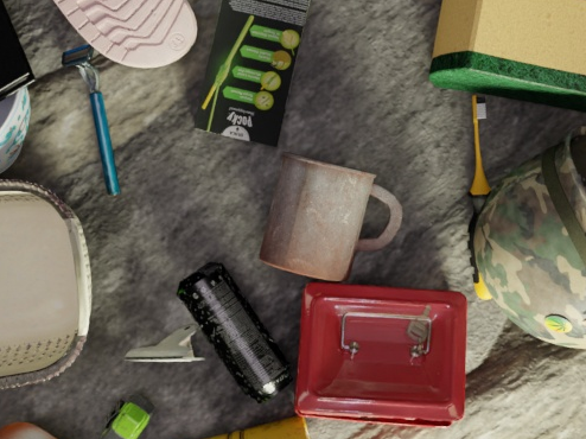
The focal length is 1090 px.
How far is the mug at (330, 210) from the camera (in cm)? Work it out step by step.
Edges: (270, 206), (395, 236)
Real size across the view: about 12.0 cm
Size in the image = sqrt((395 - 270)^2 + (236 - 206)^2) = 129 px
Depth = focal length * real size / size in the image = 1090 * 12.0 / 129 = 101.4 cm
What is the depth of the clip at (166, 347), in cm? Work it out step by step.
Edges: (124, 357), (192, 343)
Real size across the view: about 6.6 cm
Size in the image = sqrt((192 - 124)^2 + (357 - 343)^2) = 69 px
Depth = focal length * real size / size in the image = 1090 * 6.6 / 69 = 104.3 cm
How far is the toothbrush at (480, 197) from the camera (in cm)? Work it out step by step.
Edges: (480, 97), (480, 300)
Real size across the view: about 19.5 cm
Size in the image = 300 - 97 = 203 px
Depth = focal length * real size / size in the image = 1090 * 19.5 / 203 = 104.7 cm
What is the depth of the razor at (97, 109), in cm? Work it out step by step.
Edges: (77, 46), (108, 193)
Real size across the view: about 14.3 cm
Size in the image = sqrt((108 - 77)^2 + (193 - 46)^2) = 150 px
Depth = focal length * real size / size in the image = 1090 * 14.3 / 150 = 103.9 cm
